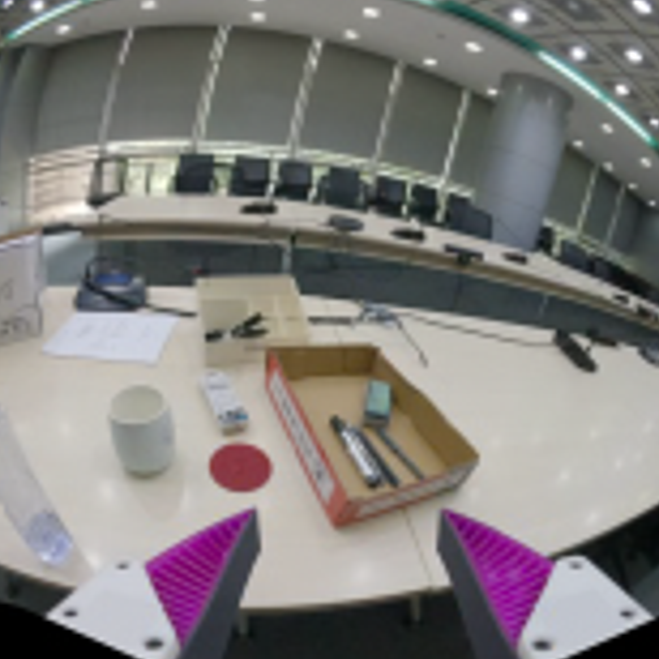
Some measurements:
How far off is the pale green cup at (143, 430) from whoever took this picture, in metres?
~0.401 metres

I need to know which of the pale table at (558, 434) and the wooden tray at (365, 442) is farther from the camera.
The pale table

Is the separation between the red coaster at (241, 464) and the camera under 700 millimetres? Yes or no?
Yes

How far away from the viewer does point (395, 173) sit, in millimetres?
~5632 millimetres

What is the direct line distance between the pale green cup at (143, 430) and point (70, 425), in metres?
~0.211 metres

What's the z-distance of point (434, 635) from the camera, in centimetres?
~90.6 centimetres

